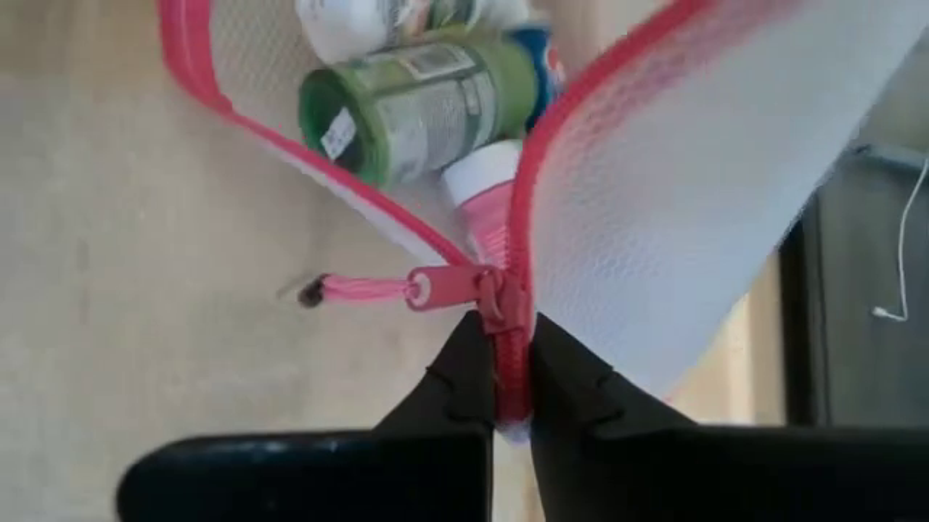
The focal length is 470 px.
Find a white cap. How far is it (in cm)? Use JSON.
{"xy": [485, 168], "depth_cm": 18.6}
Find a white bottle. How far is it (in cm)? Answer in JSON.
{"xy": [353, 28], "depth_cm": 17.7}
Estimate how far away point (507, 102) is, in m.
0.187
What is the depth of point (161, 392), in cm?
17.6
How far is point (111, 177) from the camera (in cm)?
17.7
